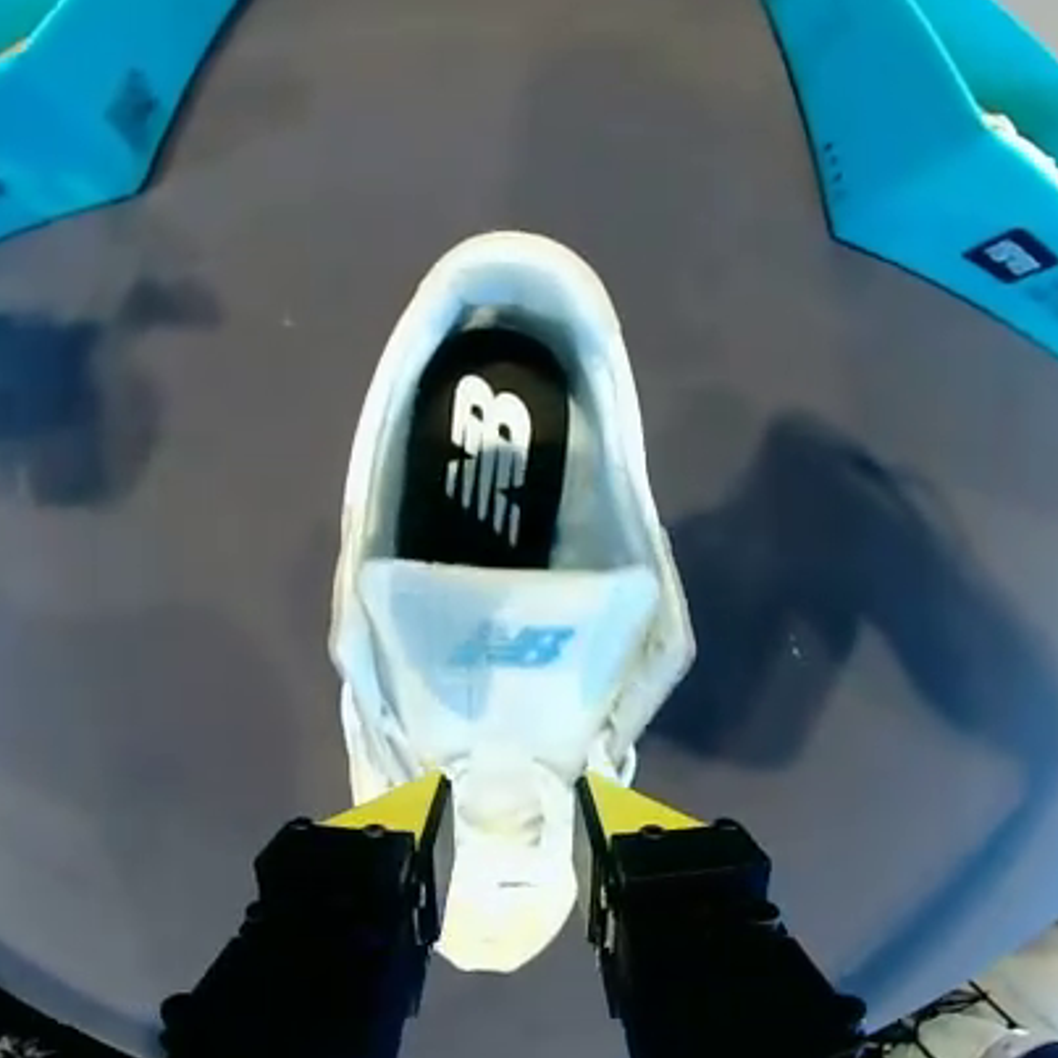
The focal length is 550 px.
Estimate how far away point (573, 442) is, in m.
0.190
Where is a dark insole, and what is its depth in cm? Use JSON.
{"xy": [492, 405], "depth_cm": 19.3}
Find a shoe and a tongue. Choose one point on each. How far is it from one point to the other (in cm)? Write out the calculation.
Shoe: pixel (510, 610), depth ~ 11.9 cm
Tongue: pixel (497, 660), depth ~ 12.3 cm
Offset in the image plane ~ 1.2 cm
Depth offset = 12.3 - 11.9 = 0.4 cm
Straight-line distance = sqrt(offset in the image plane**2 + depth offset**2) = sqrt(1.2**2 + 0.4**2) = 1.3 cm
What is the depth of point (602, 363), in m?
0.150
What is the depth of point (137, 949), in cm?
24.0
